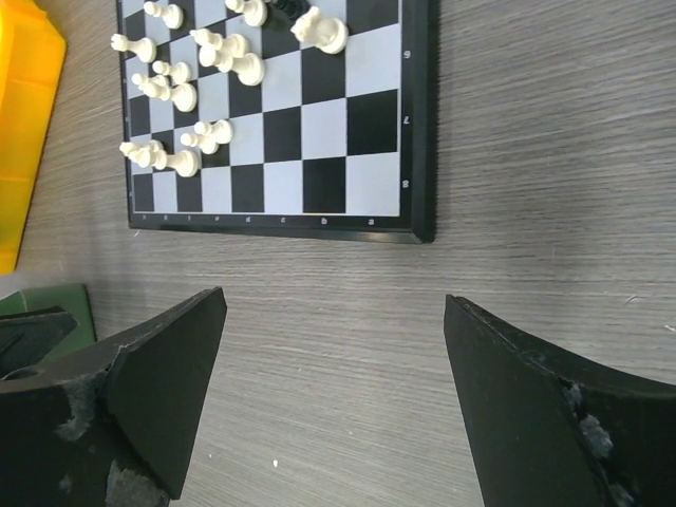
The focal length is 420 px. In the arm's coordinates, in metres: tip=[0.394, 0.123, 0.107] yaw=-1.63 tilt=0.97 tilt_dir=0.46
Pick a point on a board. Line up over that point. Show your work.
Board: pixel (330, 157)
Going straight down, the gripper lands at: (433, 277)
Gap right in the image: about -0.055 m
Gap up in the image: about 0.065 m
Image right, in the arm's axes = (cos(yaw), sin(yaw)) = (cos(-1.63), sin(-1.63)) = (-0.059, -0.998)
Image up, in the arm's axes = (-sin(yaw), cos(yaw)) = (0.998, -0.059)
Move = gap right * image right + gap up * image up = -0.055 * (-0.059, -0.998) + 0.065 * (0.998, -0.059) = (0.068, 0.051) m
New position = tip + move = (0.394, 0.123) + (0.068, 0.051) = (0.462, 0.174) m
Length of the move = sqrt(0.068^2 + 0.051^2) = 0.085 m
Already lined up (within 0.02 m)? 0.085 >= 0.02, so no
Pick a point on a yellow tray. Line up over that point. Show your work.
Yellow tray: pixel (32, 44)
Going straight down, the gripper lands at: (433, 277)
Gap right in the image: about -0.398 m
Gap up in the image: about 0.200 m
Image right, in the arm's axes = (cos(yaw), sin(yaw)) = (cos(-1.63), sin(-1.63)) = (-0.059, -0.998)
Image up, in the arm's axes = (-sin(yaw), cos(yaw)) = (0.998, -0.059)
Move = gap right * image right + gap up * image up = -0.398 * (-0.059, -0.998) + 0.200 * (0.998, -0.059) = (0.223, 0.385) m
New position = tip + move = (0.394, 0.123) + (0.223, 0.385) = (0.617, 0.508) m
Length of the move = sqrt(0.223^2 + 0.385^2) = 0.445 m
Already lined up (within 0.02 m)? 0.445 >= 0.02, so no
